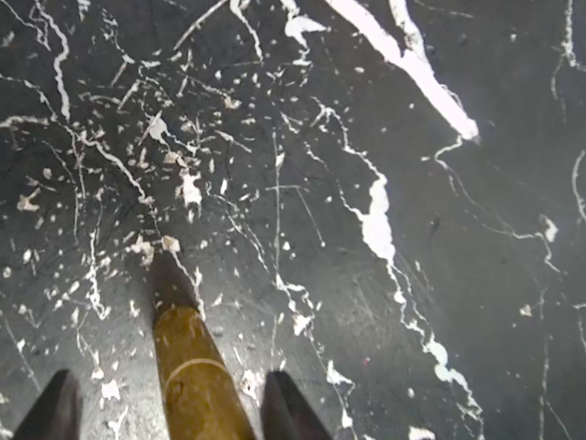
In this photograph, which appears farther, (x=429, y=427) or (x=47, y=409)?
(x=429, y=427)

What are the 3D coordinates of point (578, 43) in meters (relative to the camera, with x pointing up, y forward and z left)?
(0.062, 0.186, -0.101)

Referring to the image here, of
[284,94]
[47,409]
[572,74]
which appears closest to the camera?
[47,409]

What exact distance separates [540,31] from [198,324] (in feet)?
0.508

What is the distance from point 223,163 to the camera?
0.143 m

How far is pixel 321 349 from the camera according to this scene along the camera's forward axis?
172 mm

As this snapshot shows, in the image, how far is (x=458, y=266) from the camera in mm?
187

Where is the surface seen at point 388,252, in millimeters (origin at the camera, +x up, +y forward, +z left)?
(-9, 174, -31)

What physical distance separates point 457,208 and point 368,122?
0.047m

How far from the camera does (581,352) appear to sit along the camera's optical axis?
0.714 ft

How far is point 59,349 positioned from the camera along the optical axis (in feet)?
0.442

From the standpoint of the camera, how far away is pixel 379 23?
15.4cm

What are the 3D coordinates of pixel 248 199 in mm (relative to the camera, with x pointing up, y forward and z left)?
(7, 149, 15)

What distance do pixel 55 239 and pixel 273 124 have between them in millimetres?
78

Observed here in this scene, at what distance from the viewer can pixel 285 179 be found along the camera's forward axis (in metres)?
0.153

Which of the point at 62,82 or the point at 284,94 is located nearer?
the point at 62,82

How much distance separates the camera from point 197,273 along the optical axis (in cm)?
14.8

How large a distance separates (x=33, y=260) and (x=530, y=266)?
0.180 meters

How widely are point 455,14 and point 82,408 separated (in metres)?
0.161

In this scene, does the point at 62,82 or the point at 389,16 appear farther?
the point at 389,16

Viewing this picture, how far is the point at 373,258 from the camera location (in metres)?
0.172

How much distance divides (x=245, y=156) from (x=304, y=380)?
78 millimetres

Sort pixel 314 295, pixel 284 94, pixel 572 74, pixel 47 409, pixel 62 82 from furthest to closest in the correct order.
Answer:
pixel 572 74, pixel 314 295, pixel 284 94, pixel 62 82, pixel 47 409
